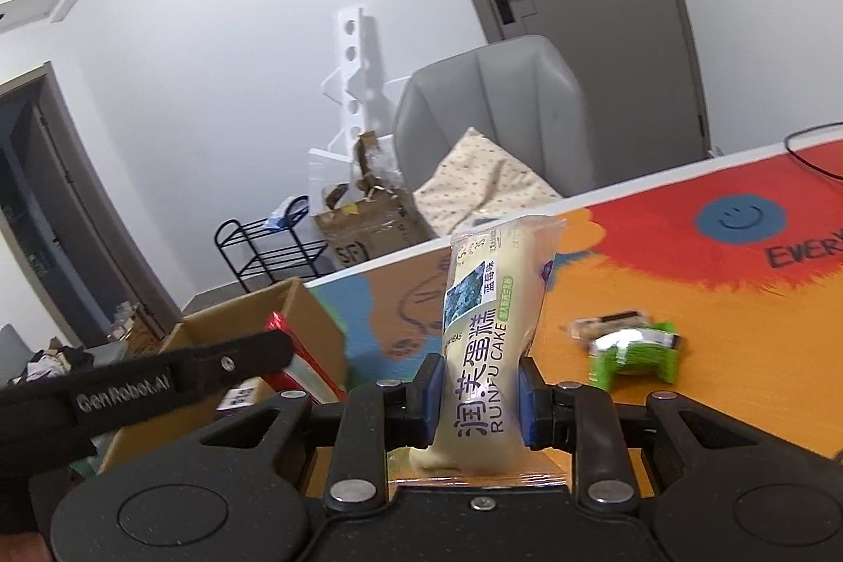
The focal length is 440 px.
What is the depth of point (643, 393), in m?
0.27
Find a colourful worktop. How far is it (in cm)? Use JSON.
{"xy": [736, 336], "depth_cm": 27.4}
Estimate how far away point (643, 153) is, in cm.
193.6
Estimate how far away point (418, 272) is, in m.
0.51
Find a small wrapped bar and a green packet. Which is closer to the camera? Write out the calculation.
Small wrapped bar: at (606, 324), depth ~ 30.4 cm
Green packet: at (636, 353), depth ~ 26.9 cm
Depths: 26.9 < 30.4
Answer: green packet
